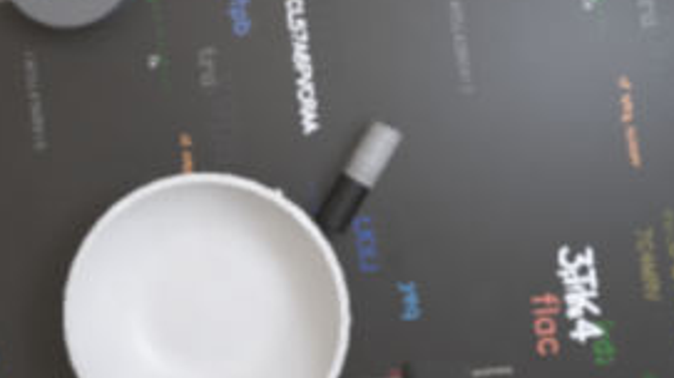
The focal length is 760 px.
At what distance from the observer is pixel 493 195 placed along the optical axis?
351 millimetres

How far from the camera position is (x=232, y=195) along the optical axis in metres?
0.319

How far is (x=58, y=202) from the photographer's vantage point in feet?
1.093

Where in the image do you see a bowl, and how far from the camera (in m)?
(207, 317), 0.338 m

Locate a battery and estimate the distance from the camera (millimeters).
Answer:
(359,175), 330 millimeters

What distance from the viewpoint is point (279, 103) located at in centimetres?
34.0

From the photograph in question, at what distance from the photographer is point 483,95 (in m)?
0.348

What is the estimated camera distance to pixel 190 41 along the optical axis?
335mm

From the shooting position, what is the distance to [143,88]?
0.334 m

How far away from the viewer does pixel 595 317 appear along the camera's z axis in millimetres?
358
